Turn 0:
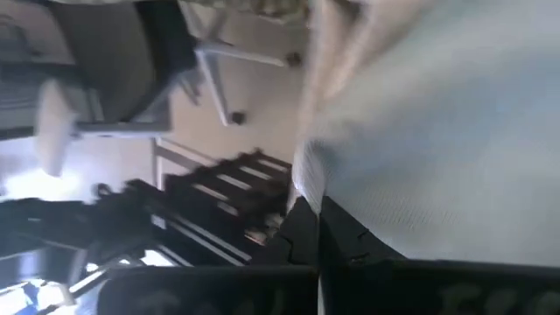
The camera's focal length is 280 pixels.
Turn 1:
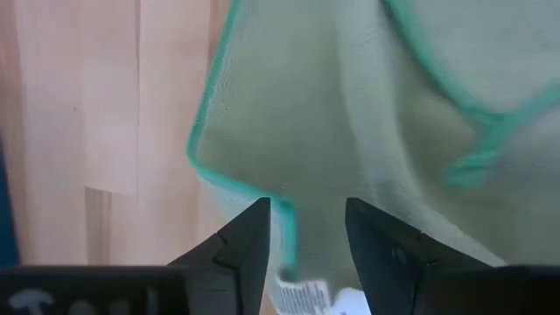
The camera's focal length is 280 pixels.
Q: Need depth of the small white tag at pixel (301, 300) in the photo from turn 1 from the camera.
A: Roughly 16.7 cm
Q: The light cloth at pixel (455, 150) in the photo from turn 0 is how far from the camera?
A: Roughly 13.4 cm
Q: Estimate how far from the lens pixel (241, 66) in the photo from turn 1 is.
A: Roughly 15.1 cm
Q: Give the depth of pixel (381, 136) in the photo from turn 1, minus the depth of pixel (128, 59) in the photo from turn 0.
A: -59.3 cm
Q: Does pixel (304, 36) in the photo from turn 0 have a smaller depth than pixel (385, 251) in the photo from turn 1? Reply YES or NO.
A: NO
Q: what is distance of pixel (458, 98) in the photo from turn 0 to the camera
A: Roughly 13.0 cm
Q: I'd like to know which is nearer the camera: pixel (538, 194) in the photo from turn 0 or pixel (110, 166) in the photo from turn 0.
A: Pixel (538, 194) in the photo from turn 0
